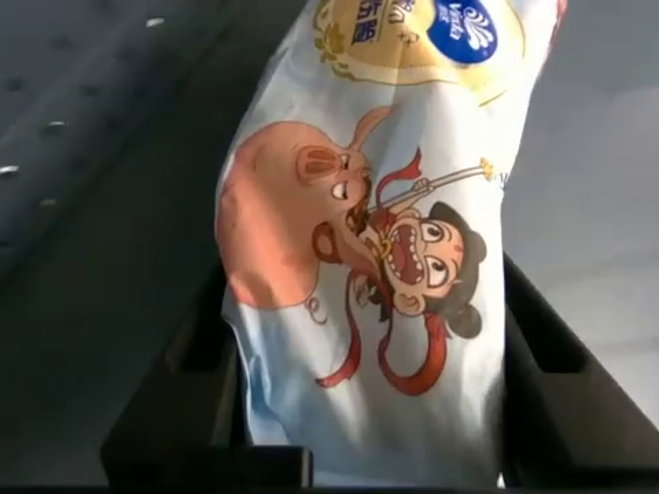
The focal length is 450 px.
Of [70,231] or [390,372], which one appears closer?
[390,372]

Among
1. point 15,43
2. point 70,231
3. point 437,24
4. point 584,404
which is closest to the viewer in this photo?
point 584,404

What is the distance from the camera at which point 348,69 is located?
9.8 cm

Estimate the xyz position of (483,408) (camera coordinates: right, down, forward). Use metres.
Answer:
(0.024, 0.025, 0.071)

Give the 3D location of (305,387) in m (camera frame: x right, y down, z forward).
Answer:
(-0.004, 0.023, 0.075)

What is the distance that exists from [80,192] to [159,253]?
4.9cm

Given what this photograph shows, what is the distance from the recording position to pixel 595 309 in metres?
0.196

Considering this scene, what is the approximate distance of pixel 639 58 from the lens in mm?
257

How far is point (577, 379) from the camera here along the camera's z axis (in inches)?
2.86

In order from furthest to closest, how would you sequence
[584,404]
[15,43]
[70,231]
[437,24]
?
[70,231] > [15,43] > [437,24] > [584,404]

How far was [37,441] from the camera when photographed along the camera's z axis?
18.4 centimetres

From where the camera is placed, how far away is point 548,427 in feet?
0.217

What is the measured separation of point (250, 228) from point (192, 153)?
16.5cm

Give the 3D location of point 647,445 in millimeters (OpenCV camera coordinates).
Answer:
(45, 28, 65)

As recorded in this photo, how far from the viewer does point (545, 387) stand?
0.071m

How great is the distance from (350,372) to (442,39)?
72 millimetres

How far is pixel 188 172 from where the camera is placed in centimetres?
23.1

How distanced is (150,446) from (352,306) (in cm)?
3.7

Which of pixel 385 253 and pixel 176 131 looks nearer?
pixel 385 253

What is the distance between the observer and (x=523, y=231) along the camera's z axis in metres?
0.213

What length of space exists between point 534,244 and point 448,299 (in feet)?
0.513

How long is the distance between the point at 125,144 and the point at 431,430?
21.5 cm

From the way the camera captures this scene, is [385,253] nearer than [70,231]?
Yes
